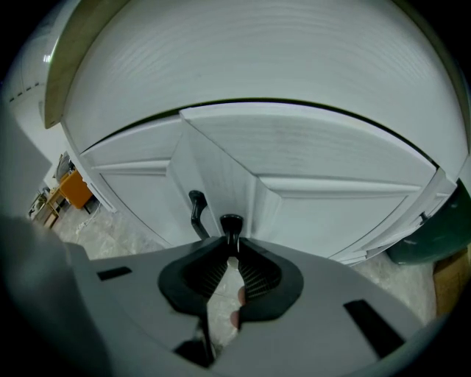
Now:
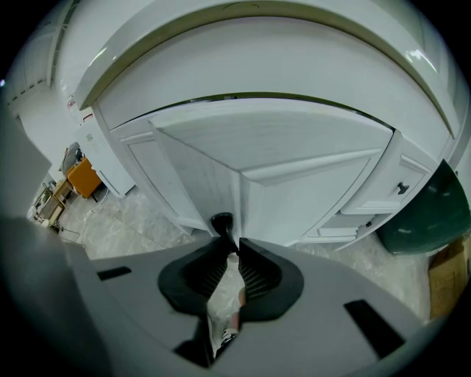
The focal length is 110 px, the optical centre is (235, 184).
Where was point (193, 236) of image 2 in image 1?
hidden
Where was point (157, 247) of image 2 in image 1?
hidden
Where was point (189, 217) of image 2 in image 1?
hidden
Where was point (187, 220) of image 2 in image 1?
hidden
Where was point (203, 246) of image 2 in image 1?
on the gripper
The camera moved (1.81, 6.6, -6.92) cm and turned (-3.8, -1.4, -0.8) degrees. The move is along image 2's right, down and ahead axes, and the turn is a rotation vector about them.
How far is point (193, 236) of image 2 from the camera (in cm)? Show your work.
Same point in image 1: hidden, so can't triangulate
Depth ~ 63.2 cm
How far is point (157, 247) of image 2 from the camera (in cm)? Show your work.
Same point in image 1: hidden, so can't triangulate
Depth ~ 58.4 cm
